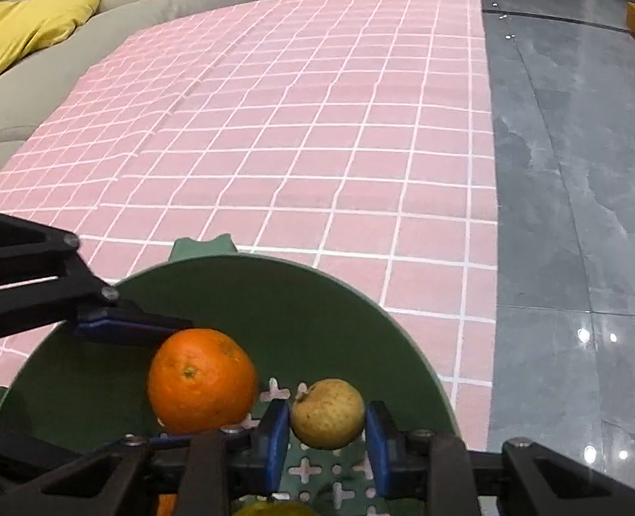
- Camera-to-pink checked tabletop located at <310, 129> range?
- roughly 15.3 inches
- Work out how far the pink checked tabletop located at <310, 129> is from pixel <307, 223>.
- roughly 4.8 inches
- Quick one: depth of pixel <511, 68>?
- roughly 49.3 inches
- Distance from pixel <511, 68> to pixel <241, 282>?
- roughly 54.7 inches
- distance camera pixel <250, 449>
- roughly 3.9 inches
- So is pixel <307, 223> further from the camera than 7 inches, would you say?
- yep
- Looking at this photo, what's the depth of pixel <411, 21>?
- roughly 21.6 inches
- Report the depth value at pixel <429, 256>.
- roughly 10.7 inches
